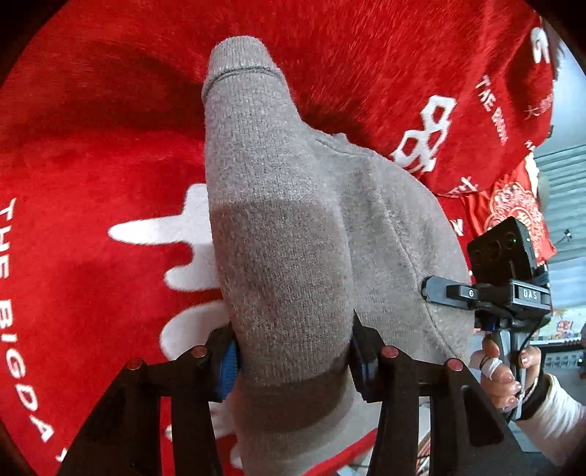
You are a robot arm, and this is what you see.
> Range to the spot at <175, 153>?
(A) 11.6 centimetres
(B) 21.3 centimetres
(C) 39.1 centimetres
(B) 21.3 centimetres
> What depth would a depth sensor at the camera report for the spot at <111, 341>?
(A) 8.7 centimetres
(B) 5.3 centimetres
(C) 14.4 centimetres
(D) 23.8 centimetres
(C) 14.4 centimetres
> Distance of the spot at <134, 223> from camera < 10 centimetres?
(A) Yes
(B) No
(B) No
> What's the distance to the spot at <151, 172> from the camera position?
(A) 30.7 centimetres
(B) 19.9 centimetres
(B) 19.9 centimetres
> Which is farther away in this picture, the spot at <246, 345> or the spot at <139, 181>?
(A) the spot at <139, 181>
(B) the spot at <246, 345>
(A) the spot at <139, 181>
